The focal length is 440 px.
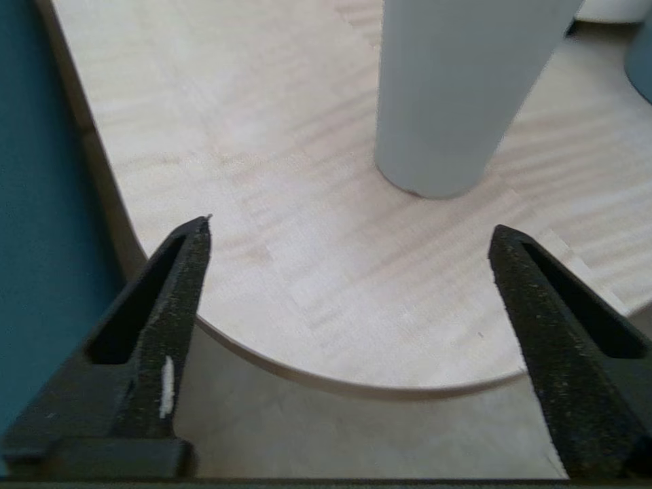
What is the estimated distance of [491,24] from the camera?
145mm

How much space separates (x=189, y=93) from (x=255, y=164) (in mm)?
75

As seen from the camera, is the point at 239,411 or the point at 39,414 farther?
the point at 239,411

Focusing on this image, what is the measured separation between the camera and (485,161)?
215 mm

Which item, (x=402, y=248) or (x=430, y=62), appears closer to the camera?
(x=430, y=62)

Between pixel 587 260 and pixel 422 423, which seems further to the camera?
pixel 422 423

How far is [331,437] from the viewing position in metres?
0.85

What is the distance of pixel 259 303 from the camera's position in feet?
0.61

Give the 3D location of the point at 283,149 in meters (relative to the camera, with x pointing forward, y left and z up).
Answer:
(0.245, 0.024, 0.052)

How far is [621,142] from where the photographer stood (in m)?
0.26

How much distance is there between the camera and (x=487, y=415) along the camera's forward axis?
893 millimetres

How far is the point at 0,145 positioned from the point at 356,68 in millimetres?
590

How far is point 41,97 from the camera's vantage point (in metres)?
0.69

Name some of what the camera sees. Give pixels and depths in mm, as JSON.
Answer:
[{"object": "cup", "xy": [451, 94], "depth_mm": 171}]

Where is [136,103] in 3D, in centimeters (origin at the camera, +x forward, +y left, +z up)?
(26.1, 11.4, 8.4)

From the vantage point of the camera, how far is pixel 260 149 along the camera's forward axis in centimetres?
24.4

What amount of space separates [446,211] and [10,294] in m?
0.51

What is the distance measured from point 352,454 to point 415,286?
0.74 metres
